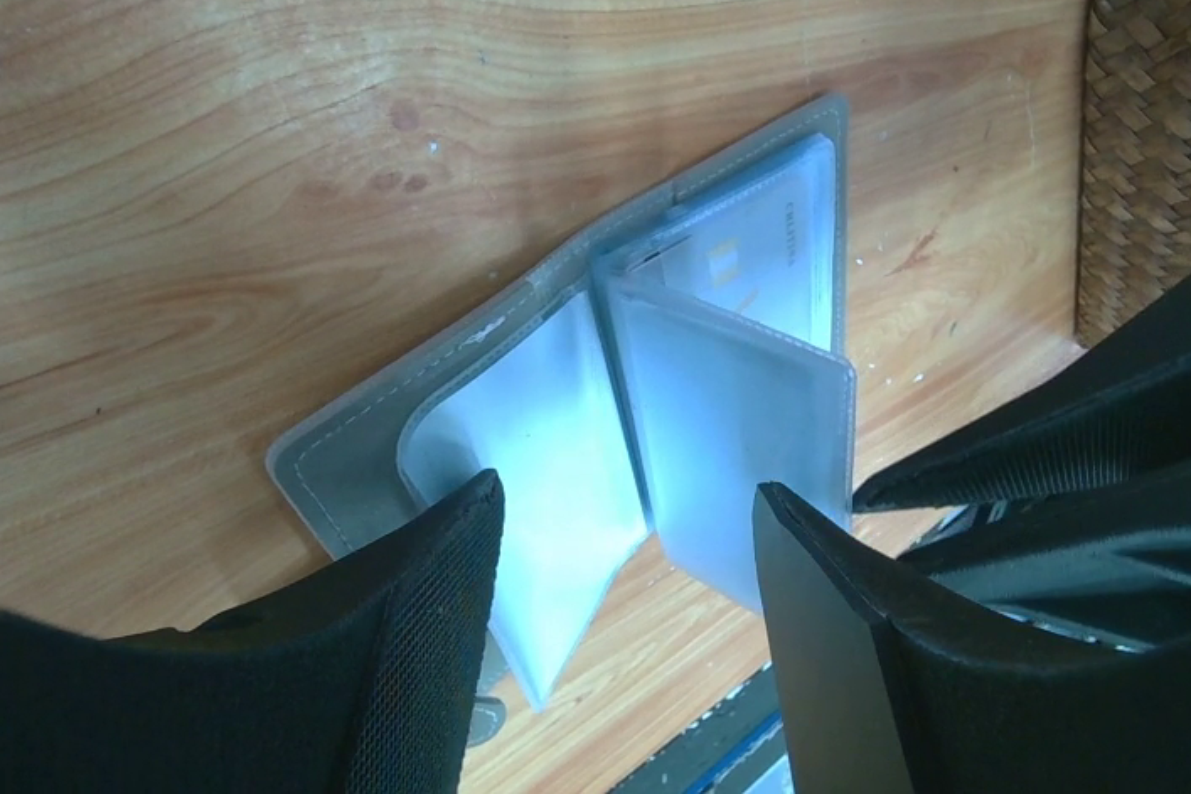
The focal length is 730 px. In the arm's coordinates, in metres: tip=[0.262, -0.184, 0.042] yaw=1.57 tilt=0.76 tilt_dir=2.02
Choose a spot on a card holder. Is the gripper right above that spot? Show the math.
Card holder: at (642, 381)
Spot straight below the gripper: (551, 425)
Offset right in the picture ~ 0.020 m
Offset up in the picture ~ 0.009 m
Picture right, in the arm's axes = (cos(yaw), sin(yaw)) = (cos(1.57), sin(1.57)) = (0.001, 1.000)
Picture up, in the arm's axes = (-sin(yaw), cos(yaw)) = (-1.000, 0.001)
Move = offset right * picture right + offset up * picture up = 0.020 * (0.001, 1.000) + 0.009 * (-1.000, 0.001) = (-0.009, 0.020) m
Target = tip + move = (0.262, -0.184) + (-0.009, 0.020) = (0.253, -0.164) m
Length of the move = sqrt((-0.009)**2 + 0.020**2) = 0.022 m
Lined up (within 0.02 m)? 0.022 >= 0.02, so no
